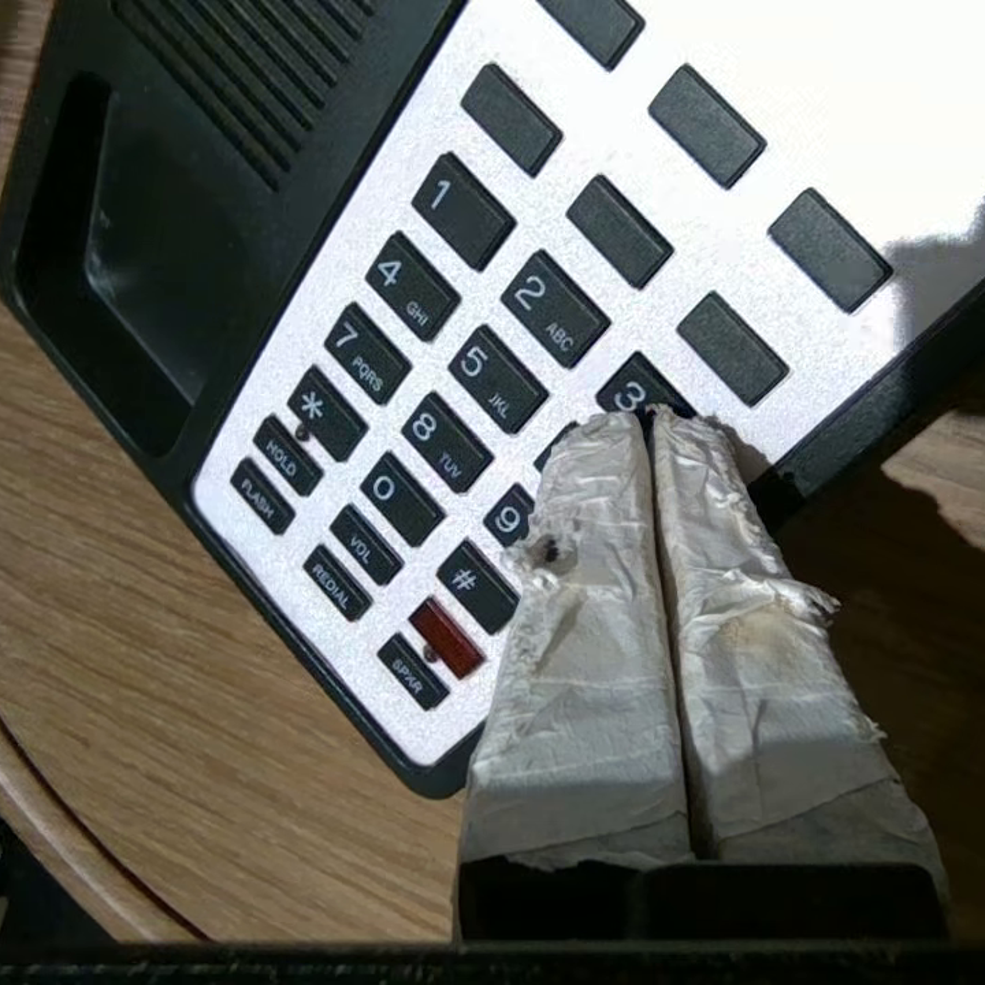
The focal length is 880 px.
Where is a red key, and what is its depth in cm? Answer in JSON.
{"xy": [452, 647], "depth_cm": 14.6}
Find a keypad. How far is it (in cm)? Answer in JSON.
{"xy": [489, 371], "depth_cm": 12.7}
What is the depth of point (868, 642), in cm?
15.4
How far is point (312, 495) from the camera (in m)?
0.15
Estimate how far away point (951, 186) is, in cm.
9.4
